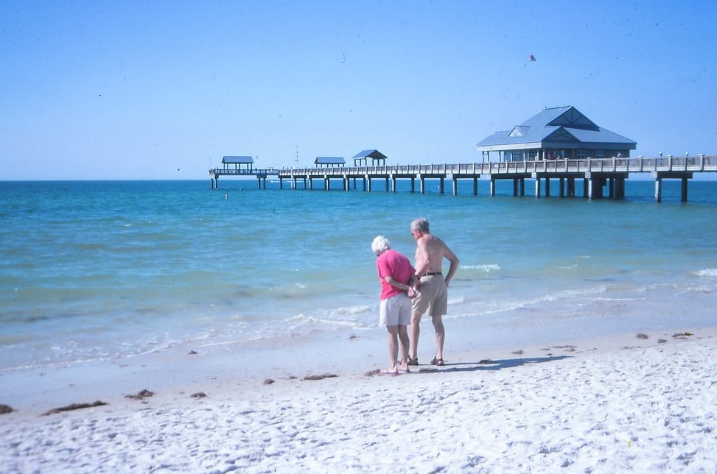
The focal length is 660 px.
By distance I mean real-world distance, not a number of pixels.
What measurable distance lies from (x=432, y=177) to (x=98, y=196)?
4189cm

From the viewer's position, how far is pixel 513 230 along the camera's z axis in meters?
26.7

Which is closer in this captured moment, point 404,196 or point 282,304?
point 282,304

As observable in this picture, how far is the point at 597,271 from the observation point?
15105mm

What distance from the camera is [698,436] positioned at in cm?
410

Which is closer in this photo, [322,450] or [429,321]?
[322,450]

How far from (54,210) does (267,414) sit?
45.8 meters

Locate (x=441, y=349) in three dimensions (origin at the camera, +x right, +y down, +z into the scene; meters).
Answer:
(0.87, 1.17, 6.87)

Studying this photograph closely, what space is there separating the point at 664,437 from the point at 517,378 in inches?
78.5

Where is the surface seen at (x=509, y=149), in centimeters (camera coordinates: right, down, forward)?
(1301, -759, 5688)

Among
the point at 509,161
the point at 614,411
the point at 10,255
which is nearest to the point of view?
the point at 614,411

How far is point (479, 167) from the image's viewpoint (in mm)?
54679

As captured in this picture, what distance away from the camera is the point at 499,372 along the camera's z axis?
21.2 ft

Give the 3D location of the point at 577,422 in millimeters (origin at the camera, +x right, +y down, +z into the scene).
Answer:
(1491, 1267, 4499)

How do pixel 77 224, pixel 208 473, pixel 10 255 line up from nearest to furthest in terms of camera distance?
pixel 208 473
pixel 10 255
pixel 77 224

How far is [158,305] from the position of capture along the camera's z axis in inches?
438

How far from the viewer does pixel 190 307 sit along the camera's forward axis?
1097 cm

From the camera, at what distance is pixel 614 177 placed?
156ft

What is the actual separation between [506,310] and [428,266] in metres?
4.43

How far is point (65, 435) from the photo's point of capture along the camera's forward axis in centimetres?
478

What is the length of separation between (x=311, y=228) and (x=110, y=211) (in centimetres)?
2121

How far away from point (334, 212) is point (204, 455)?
3815 centimetres

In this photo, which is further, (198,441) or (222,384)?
(222,384)
